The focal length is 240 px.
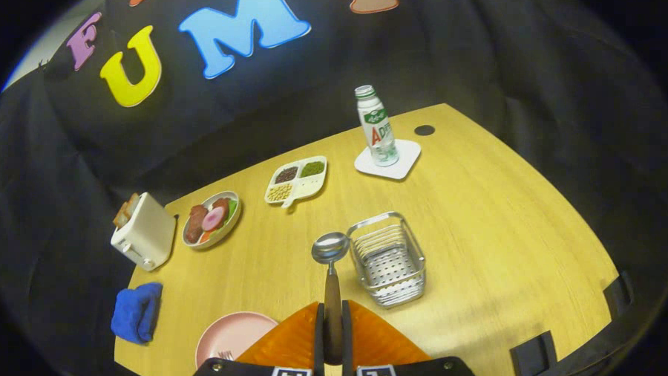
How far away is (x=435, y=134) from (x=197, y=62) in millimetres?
721

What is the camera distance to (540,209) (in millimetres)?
280

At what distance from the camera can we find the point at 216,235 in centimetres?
48.8

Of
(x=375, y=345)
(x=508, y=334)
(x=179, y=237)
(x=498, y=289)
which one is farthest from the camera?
(x=179, y=237)

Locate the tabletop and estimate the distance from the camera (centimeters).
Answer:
[507, 228], 28.6 centimeters

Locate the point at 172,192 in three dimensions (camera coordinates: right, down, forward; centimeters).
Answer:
(-66.7, 0.7, 85.0)

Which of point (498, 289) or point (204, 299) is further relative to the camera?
point (204, 299)

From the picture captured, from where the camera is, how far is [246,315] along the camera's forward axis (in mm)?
294

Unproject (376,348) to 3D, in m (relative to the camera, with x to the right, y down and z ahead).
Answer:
(0.018, 0.077, 0.080)

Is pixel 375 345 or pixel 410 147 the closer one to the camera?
pixel 375 345

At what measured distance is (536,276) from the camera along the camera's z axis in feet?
0.68

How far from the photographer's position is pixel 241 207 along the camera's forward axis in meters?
0.59

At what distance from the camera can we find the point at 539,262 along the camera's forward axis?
0.22m

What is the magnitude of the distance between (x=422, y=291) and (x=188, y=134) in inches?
32.94

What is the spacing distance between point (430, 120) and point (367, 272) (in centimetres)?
51.1

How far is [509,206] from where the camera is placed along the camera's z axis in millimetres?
312

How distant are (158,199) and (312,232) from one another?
85.2 cm

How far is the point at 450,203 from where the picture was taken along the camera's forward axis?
1.207ft

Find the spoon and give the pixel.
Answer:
(328, 257)
